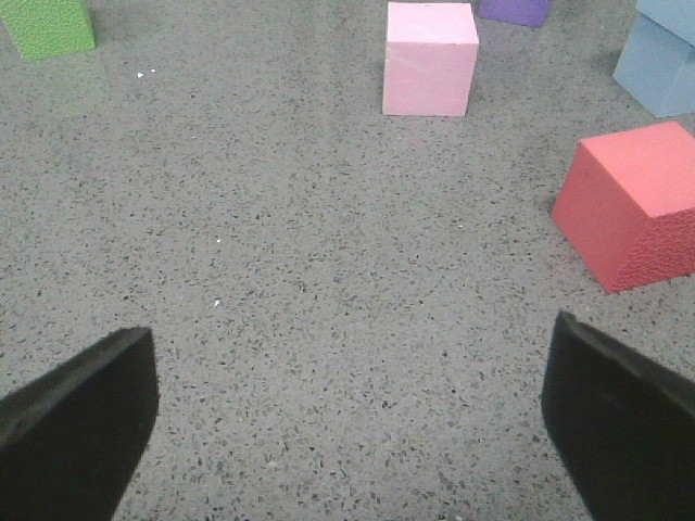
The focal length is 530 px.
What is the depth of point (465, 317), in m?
0.28
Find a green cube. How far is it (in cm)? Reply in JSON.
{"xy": [47, 27], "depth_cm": 44.9}
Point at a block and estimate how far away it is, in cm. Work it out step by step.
Location: (623, 208)
Edge pixels: (614, 134), (645, 284)
Apparent size = √((645 − 614)² + (284 − 134)²) = 153 px
Real size ≈ 8.3 cm
Depth = focal length × real size / apparent size = 530 × 8.3 / 153 = 28.8 cm
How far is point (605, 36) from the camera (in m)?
0.48
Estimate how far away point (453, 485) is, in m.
0.23
